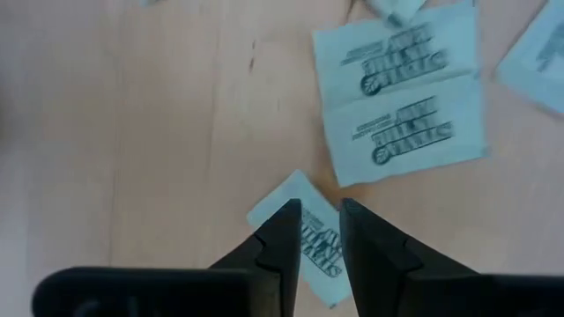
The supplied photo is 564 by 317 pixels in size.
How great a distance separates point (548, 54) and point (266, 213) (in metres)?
0.132

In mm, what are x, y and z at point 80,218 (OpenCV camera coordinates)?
(-106, 30, 147)

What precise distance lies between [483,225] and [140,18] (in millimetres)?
178

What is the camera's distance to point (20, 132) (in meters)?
0.141

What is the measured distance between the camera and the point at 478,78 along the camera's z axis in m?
0.115

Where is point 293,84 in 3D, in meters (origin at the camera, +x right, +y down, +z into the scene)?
(0.004, -0.033, 0.123)

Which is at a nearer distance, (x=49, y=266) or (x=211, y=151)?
(x=211, y=151)

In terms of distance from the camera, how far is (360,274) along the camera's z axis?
7.6cm

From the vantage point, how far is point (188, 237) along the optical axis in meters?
0.142

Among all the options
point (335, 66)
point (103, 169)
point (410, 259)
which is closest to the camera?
point (410, 259)

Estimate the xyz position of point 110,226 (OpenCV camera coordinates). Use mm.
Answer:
(-89, 34, 145)

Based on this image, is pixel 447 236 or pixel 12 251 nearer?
pixel 447 236

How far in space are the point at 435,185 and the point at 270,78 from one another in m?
0.086

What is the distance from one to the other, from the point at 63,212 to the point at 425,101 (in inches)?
7.22

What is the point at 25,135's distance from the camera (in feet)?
0.463

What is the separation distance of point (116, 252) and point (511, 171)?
0.192m

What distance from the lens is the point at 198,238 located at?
0.142 metres

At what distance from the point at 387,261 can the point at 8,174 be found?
0.186m

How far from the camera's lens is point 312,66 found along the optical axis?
121 mm

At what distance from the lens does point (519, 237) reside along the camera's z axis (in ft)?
0.411

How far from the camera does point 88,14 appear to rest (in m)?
0.127

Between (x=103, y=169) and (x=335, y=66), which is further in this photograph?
(x=103, y=169)

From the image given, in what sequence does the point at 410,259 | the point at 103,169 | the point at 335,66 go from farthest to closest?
the point at 103,169, the point at 335,66, the point at 410,259
